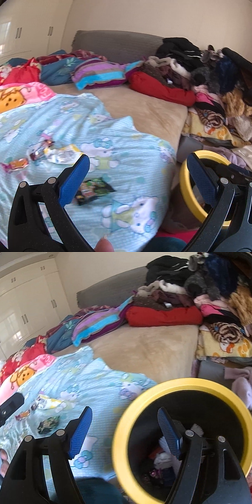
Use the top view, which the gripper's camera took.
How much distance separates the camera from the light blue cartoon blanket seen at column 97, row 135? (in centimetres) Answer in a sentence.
From the viewpoint of this photo, the light blue cartoon blanket seen at column 97, row 135 is 33.1 centimetres away.
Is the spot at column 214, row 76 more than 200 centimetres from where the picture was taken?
no
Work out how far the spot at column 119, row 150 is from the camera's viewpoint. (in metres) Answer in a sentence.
From the viewpoint of this photo, the spot at column 119, row 150 is 0.307 metres away.
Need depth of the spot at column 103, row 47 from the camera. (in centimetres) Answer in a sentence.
In camera coordinates, the spot at column 103, row 47 has a depth of 145.4 centimetres.
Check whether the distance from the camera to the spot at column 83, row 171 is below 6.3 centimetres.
no
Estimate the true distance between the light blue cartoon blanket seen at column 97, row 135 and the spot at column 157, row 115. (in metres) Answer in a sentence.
The straight-line distance between the light blue cartoon blanket seen at column 97, row 135 and the spot at column 157, row 115 is 0.333 metres.
